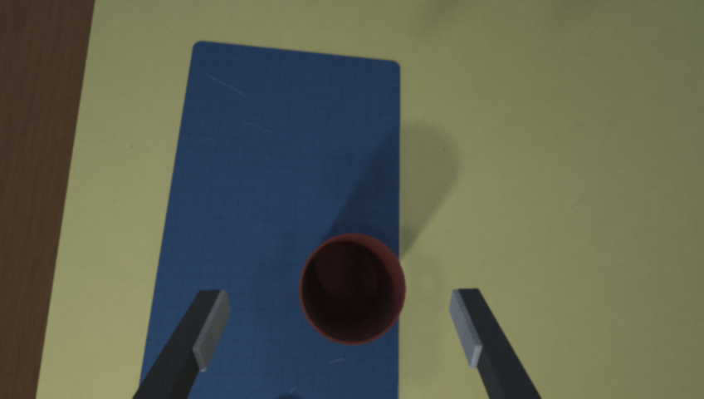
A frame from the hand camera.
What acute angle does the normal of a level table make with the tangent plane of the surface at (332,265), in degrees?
90 deg
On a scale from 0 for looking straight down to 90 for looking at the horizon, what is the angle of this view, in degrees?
13 deg
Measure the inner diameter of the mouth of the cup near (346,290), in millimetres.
68 millimeters
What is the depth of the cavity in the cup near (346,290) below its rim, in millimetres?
93 millimeters
